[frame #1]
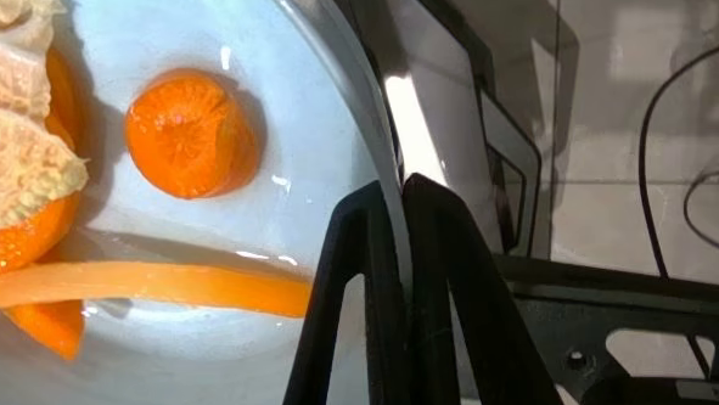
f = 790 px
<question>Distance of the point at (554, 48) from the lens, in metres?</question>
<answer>around 0.977 metres</answer>
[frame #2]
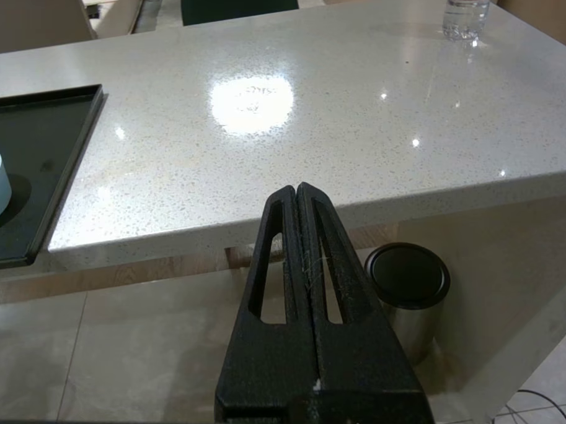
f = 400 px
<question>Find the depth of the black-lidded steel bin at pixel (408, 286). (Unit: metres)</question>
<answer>around 1.018 metres</answer>
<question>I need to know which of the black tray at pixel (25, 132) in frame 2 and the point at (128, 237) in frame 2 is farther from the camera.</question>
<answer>the black tray at pixel (25, 132) in frame 2</answer>
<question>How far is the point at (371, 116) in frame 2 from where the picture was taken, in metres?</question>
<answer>around 0.544 metres</answer>
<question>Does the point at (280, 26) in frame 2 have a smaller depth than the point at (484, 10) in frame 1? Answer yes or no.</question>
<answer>yes</answer>
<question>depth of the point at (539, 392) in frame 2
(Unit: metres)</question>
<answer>around 1.116 metres</answer>
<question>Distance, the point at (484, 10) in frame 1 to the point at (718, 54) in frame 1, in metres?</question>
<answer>around 0.278 metres</answer>
